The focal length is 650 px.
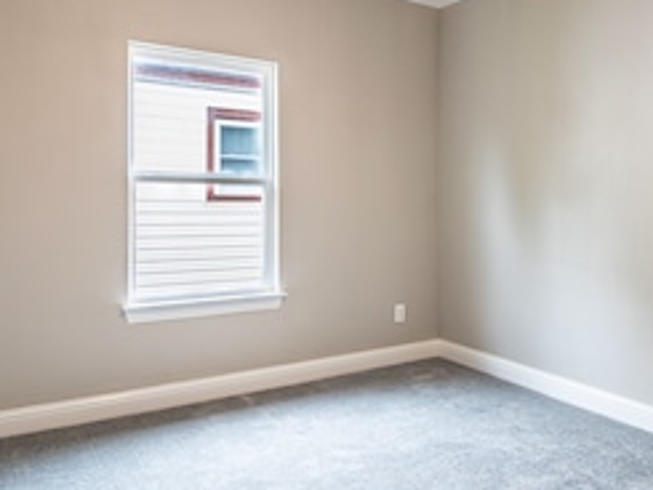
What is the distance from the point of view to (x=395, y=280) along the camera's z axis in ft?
15.0

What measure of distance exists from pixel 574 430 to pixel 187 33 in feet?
9.93

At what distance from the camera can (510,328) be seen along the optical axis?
13.5 feet

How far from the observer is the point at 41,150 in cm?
347

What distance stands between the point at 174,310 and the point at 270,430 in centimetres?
90

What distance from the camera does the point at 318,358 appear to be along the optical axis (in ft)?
14.2

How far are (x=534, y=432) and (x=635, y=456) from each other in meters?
0.51

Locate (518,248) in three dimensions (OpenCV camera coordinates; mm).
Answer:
(1252, 17, 4008)

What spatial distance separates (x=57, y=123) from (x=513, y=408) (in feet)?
9.42

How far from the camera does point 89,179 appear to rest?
3588mm

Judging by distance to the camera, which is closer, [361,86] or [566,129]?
[566,129]

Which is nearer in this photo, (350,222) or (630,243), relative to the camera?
(630,243)

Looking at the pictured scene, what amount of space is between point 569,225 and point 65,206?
275cm

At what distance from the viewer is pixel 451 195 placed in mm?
4539

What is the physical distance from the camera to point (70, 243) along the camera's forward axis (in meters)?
3.57

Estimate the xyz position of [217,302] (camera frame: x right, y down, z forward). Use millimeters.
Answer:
(-599, 315, 3964)

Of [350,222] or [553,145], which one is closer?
[553,145]

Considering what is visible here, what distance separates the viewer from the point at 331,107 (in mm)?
4250

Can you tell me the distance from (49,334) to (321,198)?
5.60 feet

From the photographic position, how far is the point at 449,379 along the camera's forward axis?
4.18 m

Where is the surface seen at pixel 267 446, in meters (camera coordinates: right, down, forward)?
(-0.24, 0.94, 3.25)
